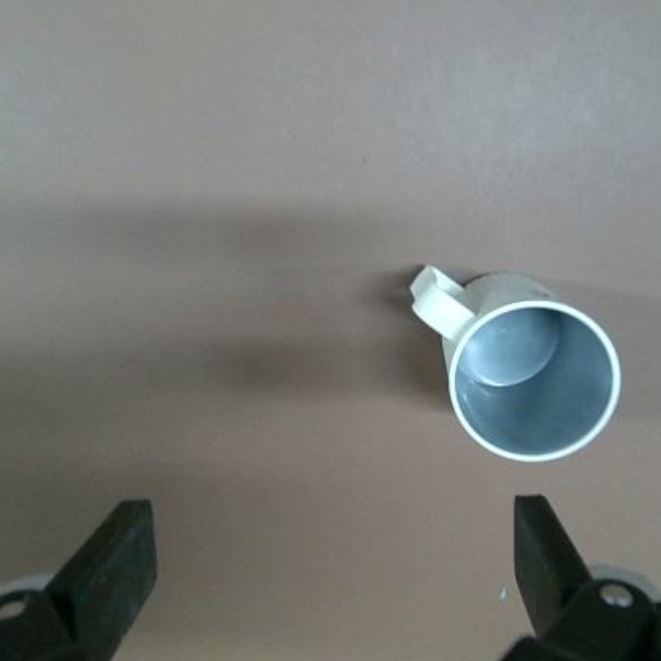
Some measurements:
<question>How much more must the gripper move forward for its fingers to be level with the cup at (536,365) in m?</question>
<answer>approximately 0.212 m</answer>
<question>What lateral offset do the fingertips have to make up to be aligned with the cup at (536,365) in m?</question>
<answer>0.111 m to the right</answer>
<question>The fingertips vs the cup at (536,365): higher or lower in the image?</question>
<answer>lower</answer>
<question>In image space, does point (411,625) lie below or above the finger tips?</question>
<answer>below</answer>
